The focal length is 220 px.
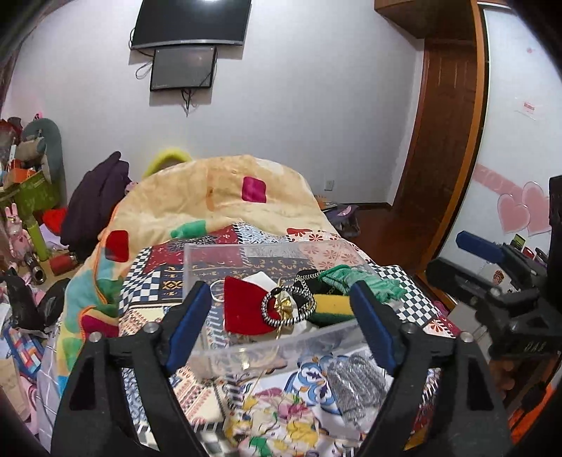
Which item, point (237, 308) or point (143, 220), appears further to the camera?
point (143, 220)

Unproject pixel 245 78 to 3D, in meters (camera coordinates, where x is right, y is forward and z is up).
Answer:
(-0.235, 1.153, 0.969)

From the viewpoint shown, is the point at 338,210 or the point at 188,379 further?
the point at 338,210

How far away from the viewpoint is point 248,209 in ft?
2.04

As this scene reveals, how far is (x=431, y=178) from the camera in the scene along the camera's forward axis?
63.95 inches

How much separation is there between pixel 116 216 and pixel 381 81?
209.8 centimetres

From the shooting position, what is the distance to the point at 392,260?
144.5 cm

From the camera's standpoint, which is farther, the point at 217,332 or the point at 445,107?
the point at 445,107

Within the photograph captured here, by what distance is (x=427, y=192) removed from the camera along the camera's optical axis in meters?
1.69

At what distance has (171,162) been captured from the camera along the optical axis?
4.084 feet

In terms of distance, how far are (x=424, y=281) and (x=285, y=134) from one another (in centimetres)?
142.1

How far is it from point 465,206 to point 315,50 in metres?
1.44

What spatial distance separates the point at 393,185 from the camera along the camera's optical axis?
2.11 m

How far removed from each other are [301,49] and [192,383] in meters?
1.73

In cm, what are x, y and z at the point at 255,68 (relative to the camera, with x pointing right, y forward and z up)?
(-17.2, 113.2, 104.3)

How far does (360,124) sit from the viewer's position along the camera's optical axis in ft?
5.33

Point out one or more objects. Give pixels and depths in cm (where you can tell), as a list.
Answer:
- clear plastic bin (246, 257)
- green knit sock (379, 286): 22.6 cm

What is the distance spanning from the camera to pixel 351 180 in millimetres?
1901
